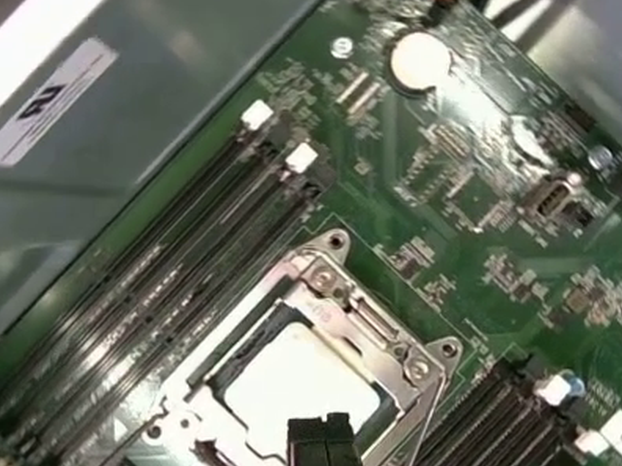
From the lens, the green board at [492, 209] is about 9in away.
The distance between the lens and the spot at [536, 385] is 9in.
The segment joining the spot at [536, 385] and the spot at [377, 361] has a length of 2in.
Relative to the camera, the spot at [456, 327] sits at a depth of 9in.
distance from the spot at [431, 407] to the green board at [492, 209] is roughly 3in
The estimated depth of the spot at [377, 361] from the camera is 9in.
The spot at [431, 407] sits 9in from the camera.
